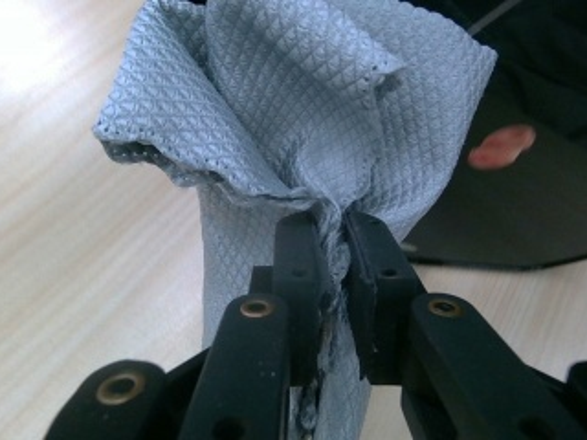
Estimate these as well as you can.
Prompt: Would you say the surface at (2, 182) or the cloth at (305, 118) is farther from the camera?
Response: the surface at (2, 182)

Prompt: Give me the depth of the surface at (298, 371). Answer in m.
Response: 0.073 meters

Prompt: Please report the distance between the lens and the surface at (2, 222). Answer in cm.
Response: 18.0 centimeters

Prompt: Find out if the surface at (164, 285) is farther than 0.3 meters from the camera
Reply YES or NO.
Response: NO

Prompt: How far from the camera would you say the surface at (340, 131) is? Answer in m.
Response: 0.099 meters

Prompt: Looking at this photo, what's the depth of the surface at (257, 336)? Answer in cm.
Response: 6.3 centimeters

